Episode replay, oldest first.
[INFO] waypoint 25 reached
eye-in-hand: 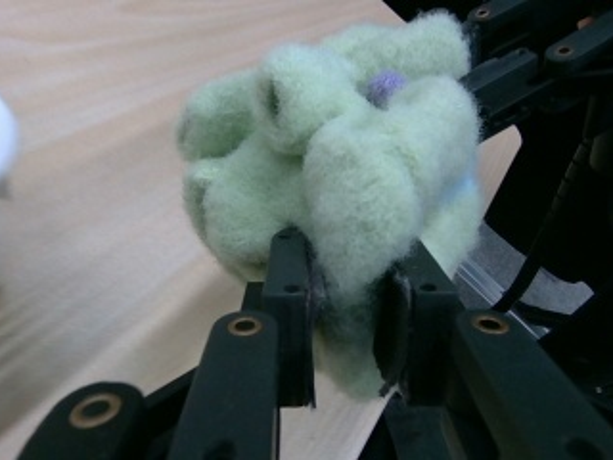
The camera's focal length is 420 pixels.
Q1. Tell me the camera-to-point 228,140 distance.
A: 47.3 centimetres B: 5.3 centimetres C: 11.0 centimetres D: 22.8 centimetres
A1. C

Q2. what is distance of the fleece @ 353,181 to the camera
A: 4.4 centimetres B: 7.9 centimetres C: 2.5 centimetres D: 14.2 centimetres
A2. B

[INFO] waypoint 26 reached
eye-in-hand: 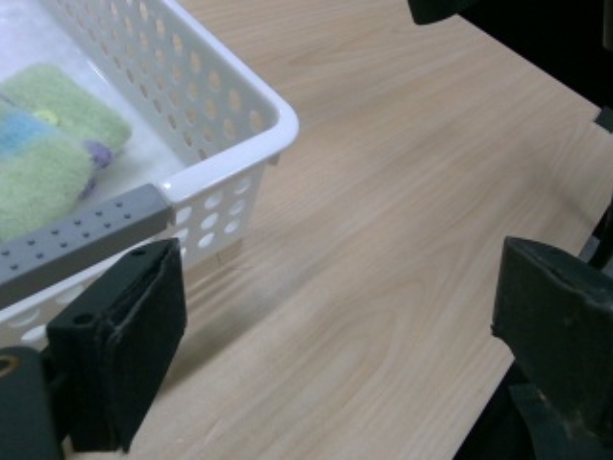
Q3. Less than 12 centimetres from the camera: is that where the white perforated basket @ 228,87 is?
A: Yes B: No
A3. B

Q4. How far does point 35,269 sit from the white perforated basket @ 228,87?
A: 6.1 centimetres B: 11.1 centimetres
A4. B

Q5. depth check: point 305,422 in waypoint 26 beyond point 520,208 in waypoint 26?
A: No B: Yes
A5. A

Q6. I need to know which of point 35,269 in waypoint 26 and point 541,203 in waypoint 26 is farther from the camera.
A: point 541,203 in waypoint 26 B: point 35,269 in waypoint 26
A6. A

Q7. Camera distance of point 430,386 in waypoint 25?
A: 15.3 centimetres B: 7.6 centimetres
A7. B

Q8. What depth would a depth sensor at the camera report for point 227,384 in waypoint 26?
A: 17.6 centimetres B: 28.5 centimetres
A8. A

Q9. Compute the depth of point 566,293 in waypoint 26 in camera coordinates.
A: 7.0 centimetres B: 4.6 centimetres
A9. A

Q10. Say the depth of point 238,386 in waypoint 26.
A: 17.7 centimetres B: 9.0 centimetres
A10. A

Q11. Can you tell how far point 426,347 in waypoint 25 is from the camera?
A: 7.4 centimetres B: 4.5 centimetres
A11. A

